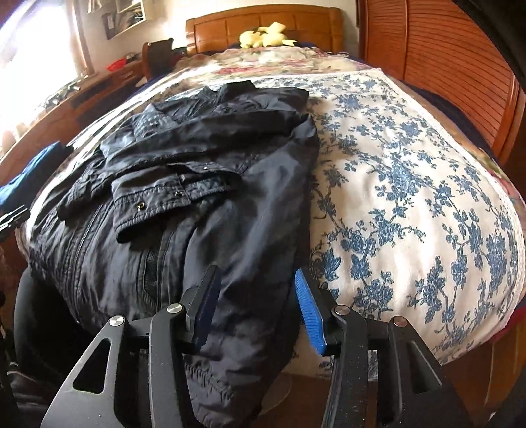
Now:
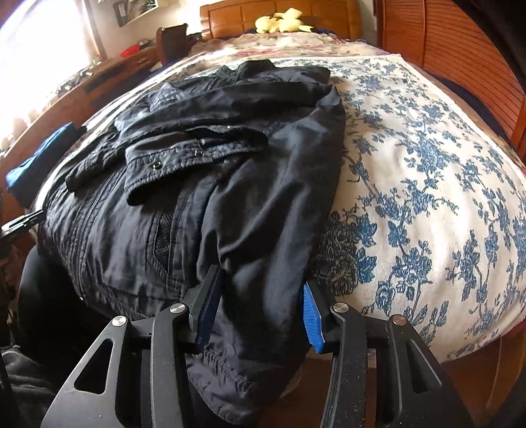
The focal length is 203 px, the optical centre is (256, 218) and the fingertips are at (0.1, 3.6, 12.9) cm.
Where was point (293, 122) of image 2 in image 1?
[268, 155]
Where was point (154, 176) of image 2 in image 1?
[139, 218]
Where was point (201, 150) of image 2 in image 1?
[180, 189]
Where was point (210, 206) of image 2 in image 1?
[191, 248]
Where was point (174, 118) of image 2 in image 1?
[156, 150]
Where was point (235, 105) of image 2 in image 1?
[213, 138]
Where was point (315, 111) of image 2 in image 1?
[289, 144]
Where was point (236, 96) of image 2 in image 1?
[214, 128]
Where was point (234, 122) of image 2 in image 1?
[213, 154]
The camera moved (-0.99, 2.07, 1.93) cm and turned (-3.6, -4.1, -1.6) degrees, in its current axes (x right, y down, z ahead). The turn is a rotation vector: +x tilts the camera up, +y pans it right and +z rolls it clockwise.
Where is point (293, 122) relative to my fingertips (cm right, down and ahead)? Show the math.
Same point in image 1: (268, 155)
Lens distortion: too large to triangulate
Depth by eye ≈ 23.3 cm
Right of the camera ≈ 4.7 cm
Down from the camera ≈ -12.1 cm
Offset = (right, down, depth) - fingertips = (4.7, -12.1, 23.3) - (0.1, 3.6, 12.9) = (4.6, -15.7, 10.4) cm
Would closing now pinch that exact spot? no
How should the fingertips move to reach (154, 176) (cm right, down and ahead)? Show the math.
Same point in image 1: (139, 218)
Lens distortion: too large to triangulate
Depth by eye ≈ 14.8 cm
Right of the camera ≈ -8.4 cm
Down from the camera ≈ -3.4 cm
Offset = (right, down, depth) - fingertips = (-8.4, -3.4, 14.8) - (0.1, 3.6, 12.9) = (-8.5, -7.0, 1.9) cm
Would closing now pinch that exact spot? no
